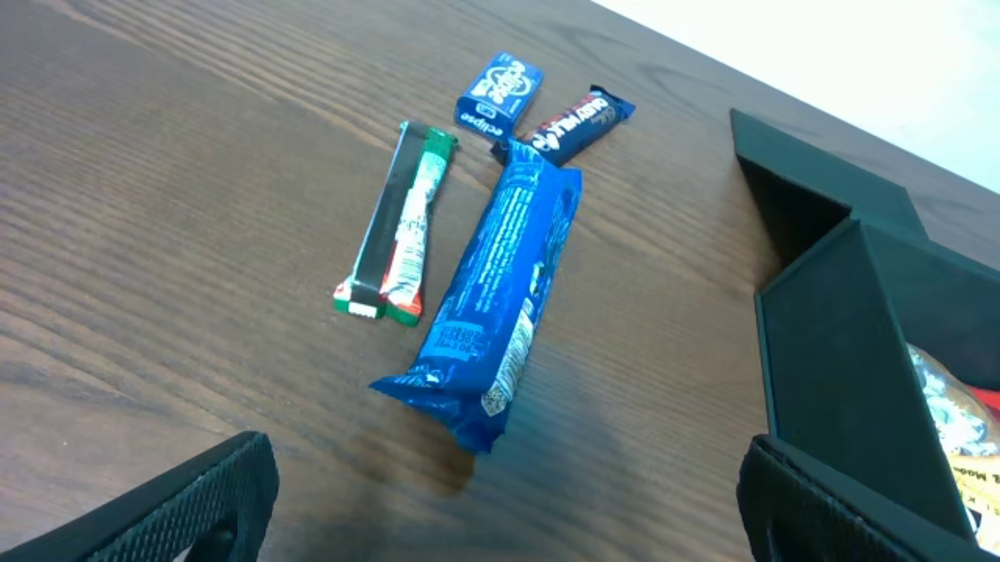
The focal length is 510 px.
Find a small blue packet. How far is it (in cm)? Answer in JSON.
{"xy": [491, 106], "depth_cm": 32.7}
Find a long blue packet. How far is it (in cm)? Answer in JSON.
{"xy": [457, 384], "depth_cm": 18.7}
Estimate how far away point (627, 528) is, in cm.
21.6
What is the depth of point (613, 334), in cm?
27.6
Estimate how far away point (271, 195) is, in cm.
25.8
